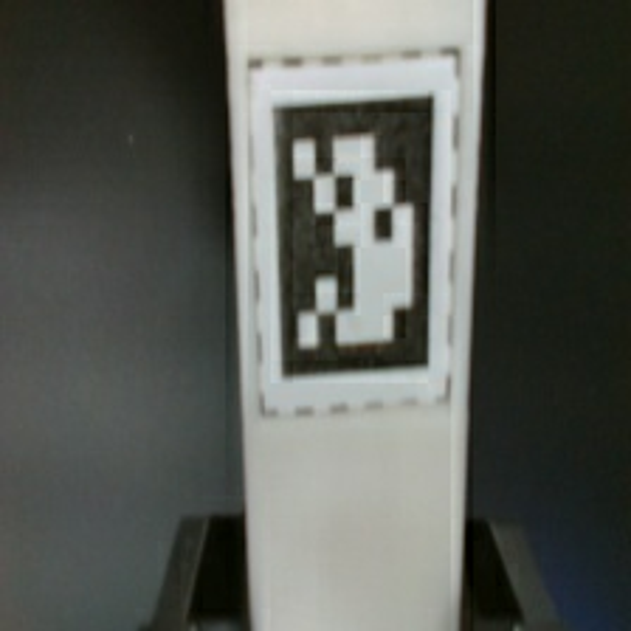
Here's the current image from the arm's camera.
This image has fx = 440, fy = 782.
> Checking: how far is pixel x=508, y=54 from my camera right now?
4.0 inches.
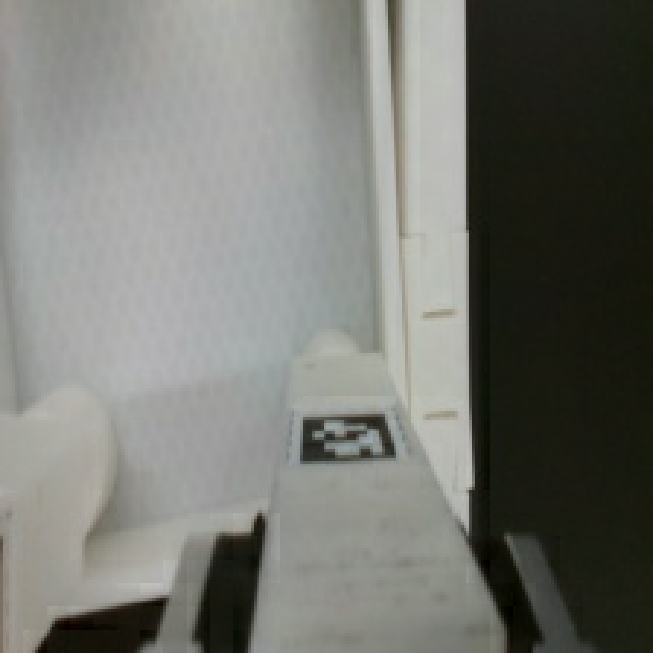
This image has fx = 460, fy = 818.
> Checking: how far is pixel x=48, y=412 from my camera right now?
6.4 inches.
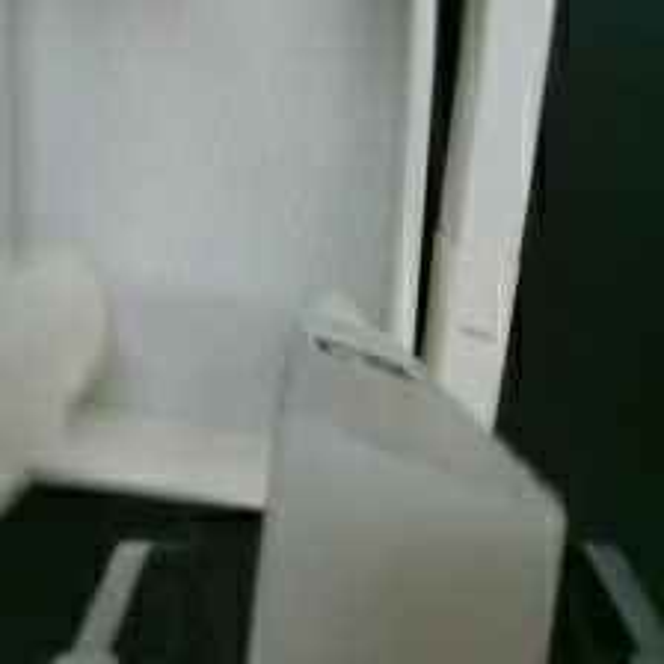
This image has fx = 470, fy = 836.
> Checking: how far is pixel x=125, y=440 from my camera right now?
6.6 inches.
